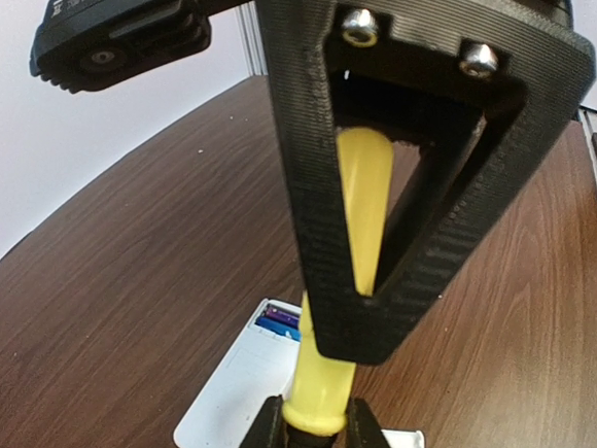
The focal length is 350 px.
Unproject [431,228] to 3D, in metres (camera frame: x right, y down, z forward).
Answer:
(0.025, 0.001, 0.061)

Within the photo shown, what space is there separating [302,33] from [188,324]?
0.268 m

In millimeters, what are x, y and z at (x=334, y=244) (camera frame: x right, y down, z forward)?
(6, 4, 62)

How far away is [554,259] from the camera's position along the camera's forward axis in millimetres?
256

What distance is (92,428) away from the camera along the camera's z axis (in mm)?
207

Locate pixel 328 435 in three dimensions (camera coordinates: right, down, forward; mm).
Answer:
(7, 54, 78)

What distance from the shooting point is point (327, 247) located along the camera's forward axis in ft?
0.204

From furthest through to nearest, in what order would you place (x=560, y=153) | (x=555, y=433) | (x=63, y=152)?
(x=63, y=152), (x=560, y=153), (x=555, y=433)

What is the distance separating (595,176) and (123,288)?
1.885ft

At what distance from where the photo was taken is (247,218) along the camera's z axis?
0.366 metres

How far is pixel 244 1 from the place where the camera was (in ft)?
0.275

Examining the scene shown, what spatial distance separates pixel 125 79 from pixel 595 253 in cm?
38.2

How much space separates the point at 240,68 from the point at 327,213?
802mm

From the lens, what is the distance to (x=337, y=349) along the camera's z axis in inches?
2.67

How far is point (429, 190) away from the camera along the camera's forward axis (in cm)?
7.7

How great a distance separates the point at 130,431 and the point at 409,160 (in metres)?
0.399

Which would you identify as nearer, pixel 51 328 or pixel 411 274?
pixel 411 274

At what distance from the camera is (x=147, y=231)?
1.249 feet

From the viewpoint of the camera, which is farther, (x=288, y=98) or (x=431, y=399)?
(x=431, y=399)

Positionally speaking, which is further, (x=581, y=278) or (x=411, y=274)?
(x=581, y=278)

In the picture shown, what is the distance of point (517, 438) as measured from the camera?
0.160 meters

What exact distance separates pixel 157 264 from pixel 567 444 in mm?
385

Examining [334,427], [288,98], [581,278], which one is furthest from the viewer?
[581,278]
